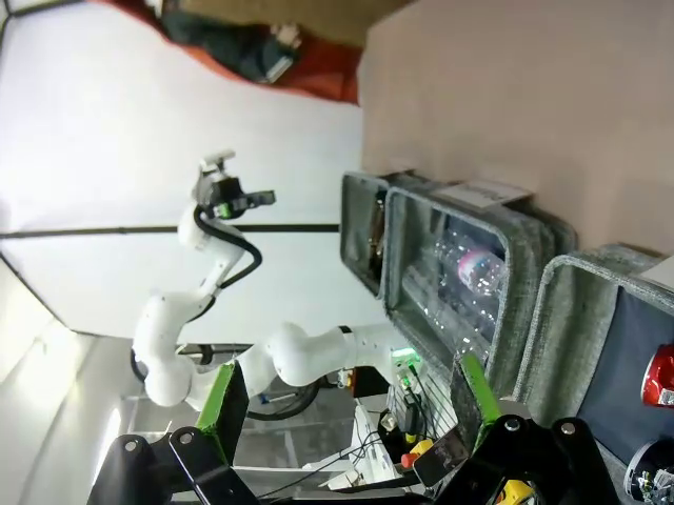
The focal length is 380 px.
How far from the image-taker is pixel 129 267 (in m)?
1.458

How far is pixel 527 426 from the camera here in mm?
93

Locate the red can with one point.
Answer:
(663, 378)

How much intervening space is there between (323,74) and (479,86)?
0.885m

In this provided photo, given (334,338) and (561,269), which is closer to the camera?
(561,269)

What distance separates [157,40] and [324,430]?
4027 millimetres

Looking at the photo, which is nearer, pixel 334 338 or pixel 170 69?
pixel 334 338

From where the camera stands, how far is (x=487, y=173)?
0.498 meters

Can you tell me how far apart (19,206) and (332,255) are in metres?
1.359

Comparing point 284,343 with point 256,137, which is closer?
point 284,343

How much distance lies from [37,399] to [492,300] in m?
2.568

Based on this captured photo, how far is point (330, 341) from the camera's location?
0.983m

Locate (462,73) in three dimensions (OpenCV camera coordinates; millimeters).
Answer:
(194, -290, 522)

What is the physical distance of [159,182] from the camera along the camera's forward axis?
1283mm

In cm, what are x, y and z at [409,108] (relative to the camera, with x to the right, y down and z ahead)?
(14.3, -30.4, 71.7)

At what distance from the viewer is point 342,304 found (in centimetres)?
178.9

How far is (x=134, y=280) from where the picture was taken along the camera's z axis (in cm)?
150.2

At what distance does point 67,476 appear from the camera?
1729 mm

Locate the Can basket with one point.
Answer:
[574,315]
